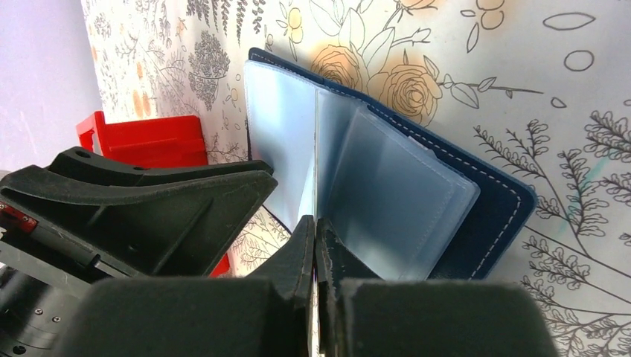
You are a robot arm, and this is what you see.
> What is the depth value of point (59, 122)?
About 58.4 centimeters
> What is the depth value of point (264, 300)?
About 3.3 centimeters
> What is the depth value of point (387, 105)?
About 13.7 centimeters
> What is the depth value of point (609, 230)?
About 9.1 centimeters
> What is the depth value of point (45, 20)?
About 52.3 centimeters
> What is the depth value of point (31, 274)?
About 14.8 centimeters
